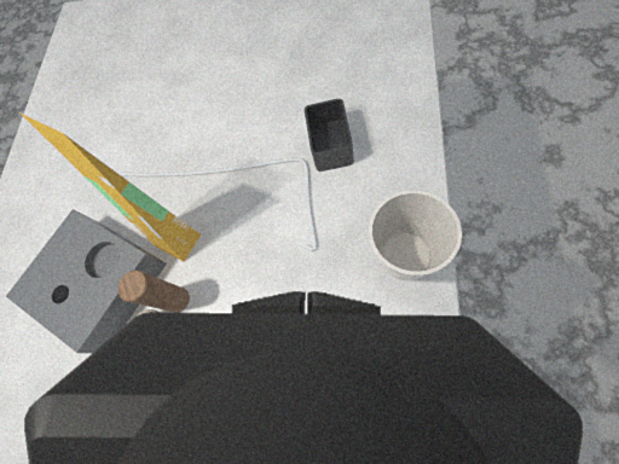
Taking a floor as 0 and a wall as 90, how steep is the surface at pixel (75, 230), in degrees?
About 0 degrees
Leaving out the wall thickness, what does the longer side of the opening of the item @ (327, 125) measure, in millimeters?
About 61 millimetres
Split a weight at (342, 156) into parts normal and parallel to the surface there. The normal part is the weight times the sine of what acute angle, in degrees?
About 0 degrees
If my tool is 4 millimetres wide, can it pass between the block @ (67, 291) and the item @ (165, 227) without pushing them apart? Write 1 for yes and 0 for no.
1
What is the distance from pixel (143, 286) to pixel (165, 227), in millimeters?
About 66 millimetres
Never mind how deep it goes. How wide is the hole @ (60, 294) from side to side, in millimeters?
About 20 millimetres
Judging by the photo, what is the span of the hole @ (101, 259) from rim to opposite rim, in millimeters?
About 40 millimetres
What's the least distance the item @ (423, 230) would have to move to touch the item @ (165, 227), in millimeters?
About 195 millimetres
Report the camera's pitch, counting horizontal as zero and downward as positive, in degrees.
About 69 degrees
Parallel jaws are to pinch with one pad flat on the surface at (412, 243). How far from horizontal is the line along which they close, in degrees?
About 89 degrees
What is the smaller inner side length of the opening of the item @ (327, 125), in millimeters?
About 40 millimetres
